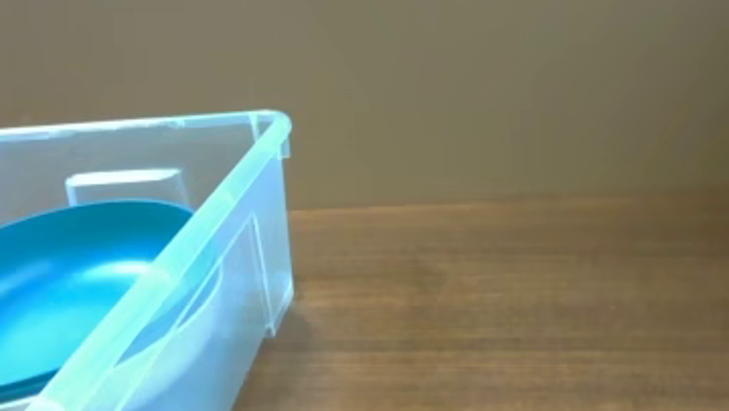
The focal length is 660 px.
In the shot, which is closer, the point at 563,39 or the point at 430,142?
the point at 563,39

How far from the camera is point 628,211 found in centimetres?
56.2

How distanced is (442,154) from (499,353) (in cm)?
24.8

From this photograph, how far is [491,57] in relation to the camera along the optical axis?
1.860 feet

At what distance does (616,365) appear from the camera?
1.249 ft

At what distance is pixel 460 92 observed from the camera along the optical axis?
0.584m

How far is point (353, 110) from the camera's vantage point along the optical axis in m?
0.607

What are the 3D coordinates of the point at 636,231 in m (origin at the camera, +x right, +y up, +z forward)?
(0.227, -0.022, 0.526)

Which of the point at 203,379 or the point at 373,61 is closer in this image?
the point at 203,379

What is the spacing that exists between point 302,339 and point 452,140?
0.247 metres

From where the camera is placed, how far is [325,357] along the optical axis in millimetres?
432

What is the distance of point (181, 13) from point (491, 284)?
1.163 feet

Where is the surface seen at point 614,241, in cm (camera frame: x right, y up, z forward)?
(20.4, -3.0, 51.7)

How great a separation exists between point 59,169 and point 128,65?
13.9 cm

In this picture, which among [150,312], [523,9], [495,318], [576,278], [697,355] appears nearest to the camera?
[150,312]

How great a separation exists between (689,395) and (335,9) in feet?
1.336

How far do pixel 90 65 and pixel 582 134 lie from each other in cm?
45.2

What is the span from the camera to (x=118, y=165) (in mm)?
515

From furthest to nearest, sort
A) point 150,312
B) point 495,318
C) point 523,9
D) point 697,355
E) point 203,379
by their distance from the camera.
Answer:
point 523,9
point 495,318
point 697,355
point 203,379
point 150,312

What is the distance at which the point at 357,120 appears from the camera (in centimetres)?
61.0

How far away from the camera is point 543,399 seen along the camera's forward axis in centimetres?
36.5

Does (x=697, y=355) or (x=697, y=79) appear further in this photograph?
(x=697, y=79)

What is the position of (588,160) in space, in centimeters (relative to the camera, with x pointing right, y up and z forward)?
(20.9, 4.2, 59.5)
